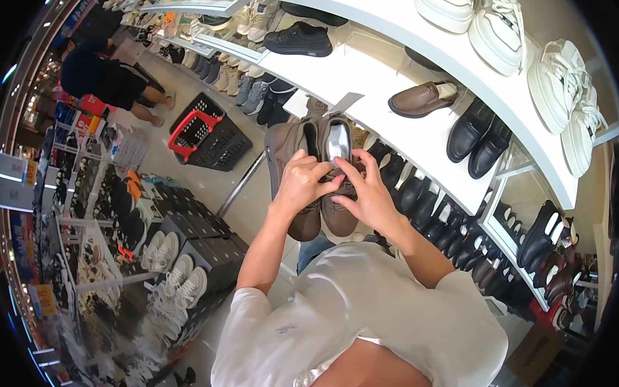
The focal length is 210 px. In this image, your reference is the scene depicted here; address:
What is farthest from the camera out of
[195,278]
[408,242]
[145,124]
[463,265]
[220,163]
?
[145,124]

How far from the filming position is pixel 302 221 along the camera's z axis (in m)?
0.457

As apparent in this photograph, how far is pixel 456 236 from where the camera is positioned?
3.103ft

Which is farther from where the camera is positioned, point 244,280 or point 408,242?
point 244,280

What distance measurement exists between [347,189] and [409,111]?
0.367 metres

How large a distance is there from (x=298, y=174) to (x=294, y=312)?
8.75 inches

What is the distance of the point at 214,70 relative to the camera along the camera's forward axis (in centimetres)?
126.7

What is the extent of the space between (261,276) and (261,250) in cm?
5.6

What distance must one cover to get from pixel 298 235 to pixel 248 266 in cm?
13.3

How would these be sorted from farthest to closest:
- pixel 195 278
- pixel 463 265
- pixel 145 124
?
pixel 145 124 > pixel 463 265 > pixel 195 278

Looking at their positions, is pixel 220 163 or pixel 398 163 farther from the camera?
pixel 220 163

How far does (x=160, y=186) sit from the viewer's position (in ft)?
4.003

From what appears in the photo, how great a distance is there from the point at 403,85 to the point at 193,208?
1.431 metres

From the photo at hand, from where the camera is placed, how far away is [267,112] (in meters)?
1.171

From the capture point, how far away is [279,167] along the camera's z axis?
43.4 cm

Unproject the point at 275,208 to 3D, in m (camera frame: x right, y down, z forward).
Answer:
(-0.062, 0.028, 0.381)

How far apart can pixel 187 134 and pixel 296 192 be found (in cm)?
131.3

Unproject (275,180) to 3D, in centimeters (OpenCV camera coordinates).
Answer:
(-7.3, -2.8, 44.6)

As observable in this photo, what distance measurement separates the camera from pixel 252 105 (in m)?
1.220

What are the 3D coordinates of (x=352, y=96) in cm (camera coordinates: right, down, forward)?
(7.0, -15.8, 31.2)

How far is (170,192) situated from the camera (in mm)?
1277

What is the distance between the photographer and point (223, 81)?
1259mm

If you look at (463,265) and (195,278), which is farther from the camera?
(463,265)
